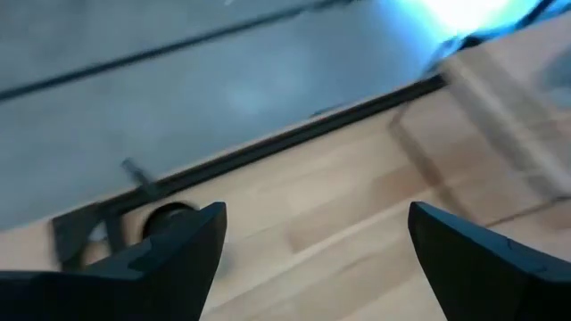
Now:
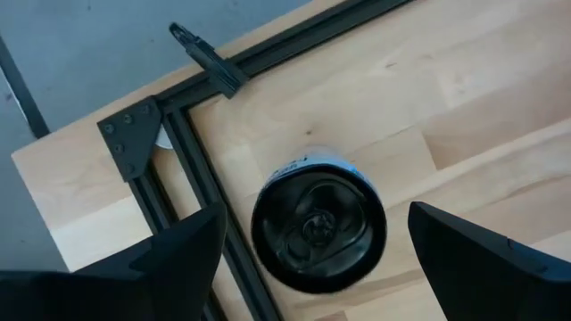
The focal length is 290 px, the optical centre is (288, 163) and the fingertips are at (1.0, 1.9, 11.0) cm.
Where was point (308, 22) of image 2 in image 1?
[211, 162]
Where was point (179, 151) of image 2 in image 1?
[108, 241]
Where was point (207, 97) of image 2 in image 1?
[137, 206]
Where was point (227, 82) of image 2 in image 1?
[152, 194]
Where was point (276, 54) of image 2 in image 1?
[187, 180]
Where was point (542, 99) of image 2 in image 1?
[353, 207]
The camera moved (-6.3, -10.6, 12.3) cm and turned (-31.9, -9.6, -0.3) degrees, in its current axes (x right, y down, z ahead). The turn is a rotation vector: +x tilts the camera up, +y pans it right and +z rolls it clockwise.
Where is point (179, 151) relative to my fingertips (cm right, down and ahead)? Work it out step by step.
Same point in image 1: (108, 241)
Lens distortion: small
Corrected for the turn = (108, 241) rotated by (31.9, 9.6, 0.3) degrees = (169, 74)
Disparity in y = 74 - 151 = -77 px
Pixels from centre = 74 - 163 = -89 px
Depth = (focal length · move down - pixels from centre · move ahead) / disparity = (290 · (-10.6) - (-89) · 12.3) / (-77) = (-3074 - (-1094.7)) / (-77) = -1979.3 / (-77) = 25.7 cm
Right of the camera = (x - centre x) · depth / focal length = (179 - 288) · 25.7 / 290 = -9.7 cm
Down from the camera = (y - centre y) · depth / focal length = (151 - 163) · 25.7 / 290 = -1.1 cm
From the fingertips = (right, down, depth) - fingertips = (-9.7, -1.1, 25.7) - (1.0, 1.9, 11.0) = (-10.7, -3.0, 14.7) cm
If I closed now, would that point be between the fingertips? no
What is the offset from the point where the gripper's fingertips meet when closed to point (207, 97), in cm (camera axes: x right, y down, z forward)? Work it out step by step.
Same point in image 1: (137, 206)
Lens distortion: small
Corrected for the turn = (137, 206) rotated by (31.9, 9.6, 0.3) degrees = (187, 39)
Disparity in y = 39 - 97 = -58 px
Pixels from centre = 39 - 163 = -124 px
Depth = (focal length · move down - pixels from centre · move ahead) / disparity = (290 · (-10.6) - (-124) · 12.3) / (-58) = (-3074 - (-1525.2)) / (-58) = -1548.8 / (-58) = 26.7 cm
Right of the camera = (x - centre x) · depth / focal length = (207 - 288) · 26.7 / 290 = -7.5 cm
Down from the camera = (y - centre y) · depth / focal length = (97 - 163) · 26.7 / 290 = -6.1 cm
From the fingertips = (right, down, depth) - fingertips = (-7.5, -6.1, 26.7) - (1.0, 1.9, 11.0) = (-8.5, -8.0, 15.7) cm
If I closed now, would that point be between the fingertips? no
